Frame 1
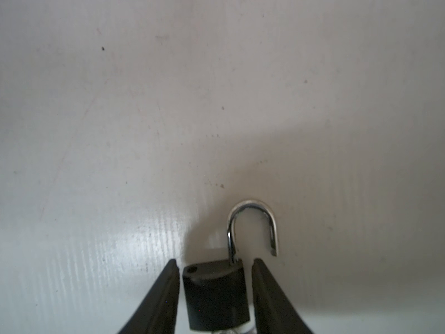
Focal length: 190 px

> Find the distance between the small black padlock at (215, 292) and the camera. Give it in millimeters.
The small black padlock at (215, 292) appears at a camera distance of 87mm.
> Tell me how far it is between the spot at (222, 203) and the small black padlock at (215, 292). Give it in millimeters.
Going straight from the spot at (222, 203) to the small black padlock at (215, 292) covers 38mm.
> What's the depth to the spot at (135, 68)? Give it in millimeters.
The distance from the camera to the spot at (135, 68) comes out to 93mm.
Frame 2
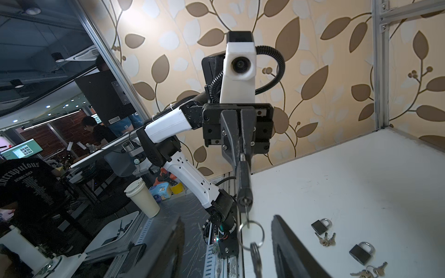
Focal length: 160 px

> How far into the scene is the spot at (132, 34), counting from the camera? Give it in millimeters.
By my estimate, the spot at (132, 34) is 630mm from the camera.
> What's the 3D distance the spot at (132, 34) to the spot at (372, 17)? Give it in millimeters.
The real-world distance between the spot at (132, 34) and the spot at (372, 17) is approximately 942mm.
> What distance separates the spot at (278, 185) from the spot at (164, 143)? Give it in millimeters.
As the crow flies, the spot at (278, 185) to the spot at (164, 143) is 483mm.
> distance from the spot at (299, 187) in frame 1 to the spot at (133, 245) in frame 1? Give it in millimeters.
The distance from the spot at (299, 187) in frame 1 to the spot at (133, 245) in frame 1 is 95mm.
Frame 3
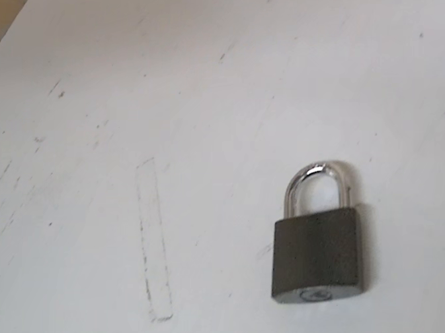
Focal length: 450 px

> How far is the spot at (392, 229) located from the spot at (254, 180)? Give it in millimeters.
Measured point to point, the spot at (392, 229) and the spot at (254, 180) are 68mm apart.
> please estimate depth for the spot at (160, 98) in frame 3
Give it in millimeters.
The spot at (160, 98) in frame 3 sits 273mm from the camera.
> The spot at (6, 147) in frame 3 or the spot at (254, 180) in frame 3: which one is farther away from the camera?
For the spot at (6, 147) in frame 3 versus the spot at (254, 180) in frame 3, the deeper object is the spot at (6, 147) in frame 3.
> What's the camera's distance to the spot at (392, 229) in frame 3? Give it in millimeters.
The spot at (392, 229) in frame 3 has a depth from the camera of 147mm.
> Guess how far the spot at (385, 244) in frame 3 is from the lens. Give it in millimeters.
The distance from the camera to the spot at (385, 244) in frame 3 is 146mm.
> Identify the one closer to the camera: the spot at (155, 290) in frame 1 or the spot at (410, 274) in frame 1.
Of the spot at (155, 290) in frame 1 and the spot at (410, 274) in frame 1, the camera is closer to the spot at (155, 290) in frame 1.
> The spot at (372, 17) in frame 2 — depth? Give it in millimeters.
The camera is separated from the spot at (372, 17) in frame 2 by 596mm.
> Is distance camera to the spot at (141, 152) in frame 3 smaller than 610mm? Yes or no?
Yes.
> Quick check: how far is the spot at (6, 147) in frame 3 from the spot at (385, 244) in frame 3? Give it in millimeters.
The distance separating the spot at (6, 147) in frame 3 and the spot at (385, 244) in frame 3 is roughly 299mm.
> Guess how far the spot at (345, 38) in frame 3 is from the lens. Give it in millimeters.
The spot at (345, 38) in frame 3 sits 209mm from the camera.
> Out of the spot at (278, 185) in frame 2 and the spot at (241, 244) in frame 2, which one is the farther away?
When the spot at (278, 185) in frame 2 and the spot at (241, 244) in frame 2 are compared by camera distance, the farther is the spot at (278, 185) in frame 2.
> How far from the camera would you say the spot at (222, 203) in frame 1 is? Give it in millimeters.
The spot at (222, 203) in frame 1 appears at a camera distance of 100mm.
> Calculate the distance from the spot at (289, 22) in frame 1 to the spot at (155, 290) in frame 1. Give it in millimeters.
The vector from the spot at (289, 22) in frame 1 to the spot at (155, 290) in frame 1 has a length of 125mm.
